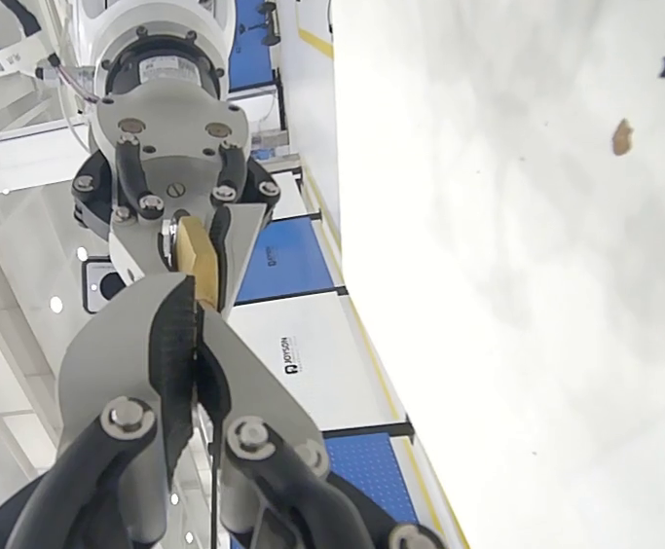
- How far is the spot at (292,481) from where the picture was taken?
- 7.8 cm.
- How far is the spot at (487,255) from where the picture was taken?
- 34.7 cm.
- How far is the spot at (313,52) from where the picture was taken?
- 412.9 cm.
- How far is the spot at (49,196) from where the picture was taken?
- 461.8 cm.
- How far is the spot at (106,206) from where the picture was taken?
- 17.8 cm.
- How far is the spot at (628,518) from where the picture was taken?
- 23.1 cm.
